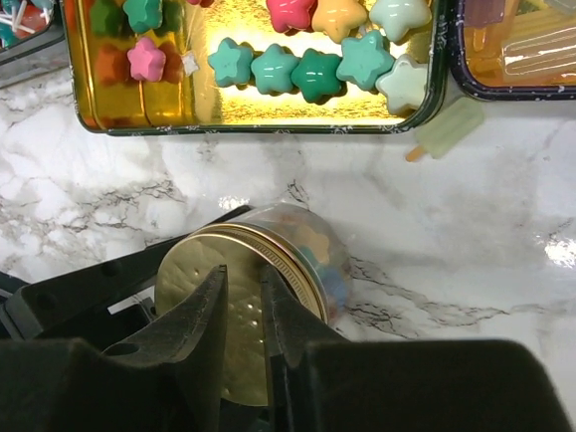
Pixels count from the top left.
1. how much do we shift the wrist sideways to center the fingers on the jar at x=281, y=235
1.5 cm right
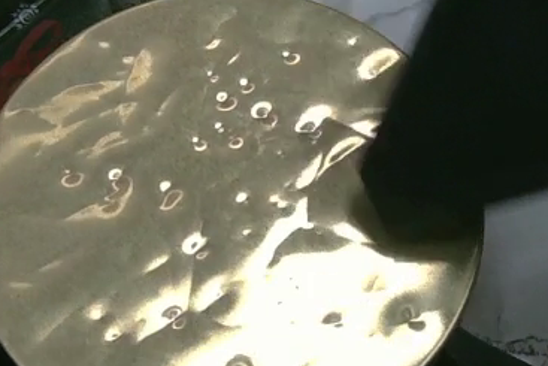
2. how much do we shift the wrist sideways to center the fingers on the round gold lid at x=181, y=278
0.7 cm left
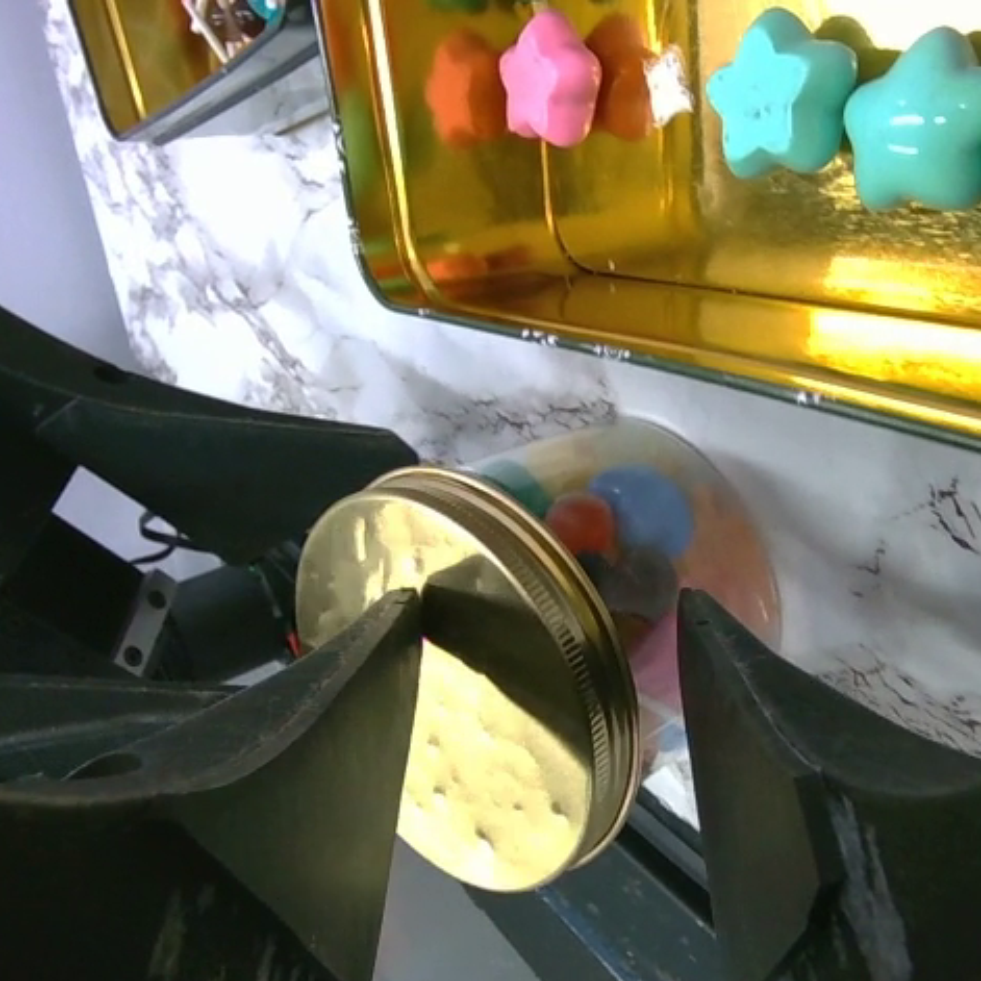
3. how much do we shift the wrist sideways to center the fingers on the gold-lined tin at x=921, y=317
6.0 cm right
